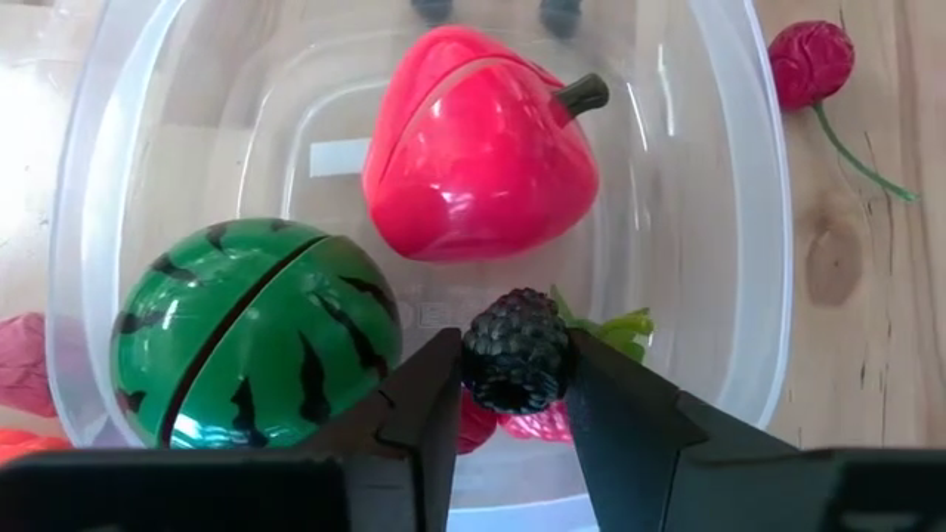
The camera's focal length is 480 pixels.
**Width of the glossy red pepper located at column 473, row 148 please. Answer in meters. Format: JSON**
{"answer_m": 0.052}

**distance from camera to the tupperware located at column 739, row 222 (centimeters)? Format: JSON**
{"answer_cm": 15.3}

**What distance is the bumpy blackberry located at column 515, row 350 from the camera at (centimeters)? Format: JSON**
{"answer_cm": 9.3}

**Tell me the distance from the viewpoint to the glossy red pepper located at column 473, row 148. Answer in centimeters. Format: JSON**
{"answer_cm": 10.1}

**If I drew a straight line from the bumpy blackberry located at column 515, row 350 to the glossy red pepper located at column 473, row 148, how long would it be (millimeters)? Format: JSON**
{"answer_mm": 43}

